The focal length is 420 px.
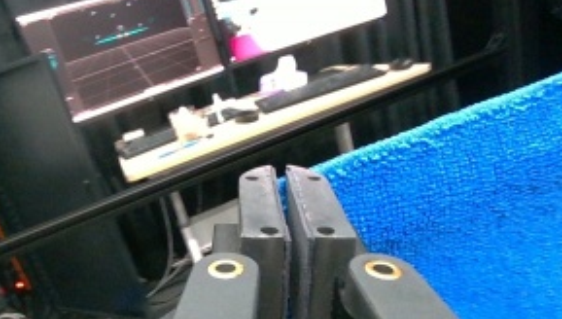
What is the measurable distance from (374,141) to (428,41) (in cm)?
62.3

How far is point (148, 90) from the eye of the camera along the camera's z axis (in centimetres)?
142.6

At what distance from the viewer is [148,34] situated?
4.631 ft

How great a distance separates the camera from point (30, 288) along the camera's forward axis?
1615 millimetres

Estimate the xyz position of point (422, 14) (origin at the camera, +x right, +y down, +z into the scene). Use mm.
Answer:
(747, -770, 2370)

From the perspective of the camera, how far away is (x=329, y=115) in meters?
1.13

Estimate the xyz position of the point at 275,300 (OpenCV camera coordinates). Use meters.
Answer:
(-0.001, 0.028, 0.084)

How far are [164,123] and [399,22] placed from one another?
1.35m

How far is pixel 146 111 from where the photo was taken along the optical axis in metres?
1.81

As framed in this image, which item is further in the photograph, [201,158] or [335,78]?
[335,78]

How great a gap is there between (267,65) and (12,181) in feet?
3.62

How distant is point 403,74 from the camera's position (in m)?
1.38

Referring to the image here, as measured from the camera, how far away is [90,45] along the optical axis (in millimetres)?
1313

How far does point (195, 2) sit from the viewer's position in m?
1.49

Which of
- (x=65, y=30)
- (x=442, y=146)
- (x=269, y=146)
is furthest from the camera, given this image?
(x=65, y=30)

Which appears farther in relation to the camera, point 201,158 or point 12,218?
point 12,218

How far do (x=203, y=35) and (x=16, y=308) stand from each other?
125.7 cm
